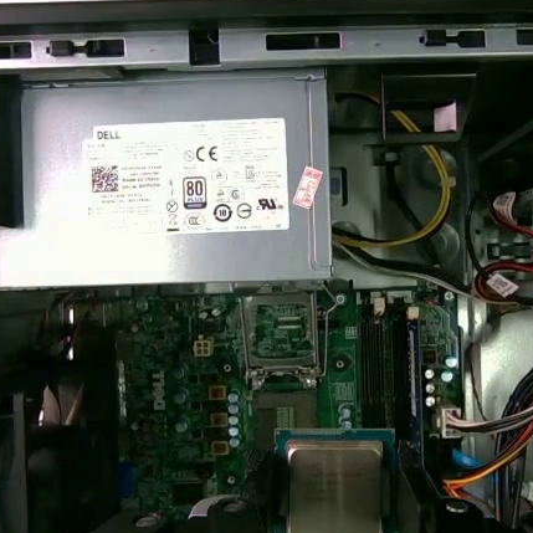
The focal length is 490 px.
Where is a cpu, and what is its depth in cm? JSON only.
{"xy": [334, 492], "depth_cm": 14.9}
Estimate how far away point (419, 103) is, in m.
0.191
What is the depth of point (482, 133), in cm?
32.7
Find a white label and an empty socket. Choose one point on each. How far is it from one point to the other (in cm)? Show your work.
White label: at (159, 184), depth ≈ 18.6 cm
Empty socket: at (283, 410), depth ≈ 32.6 cm
Gap across the image ≈ 13.0 cm
Depth gap = 32.6 - 18.6 = 14.0 cm
Distance = √(gap across the image² + depth gap²) = √(13.0² + 14.0²) = 19.1 cm
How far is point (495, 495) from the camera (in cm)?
28.5
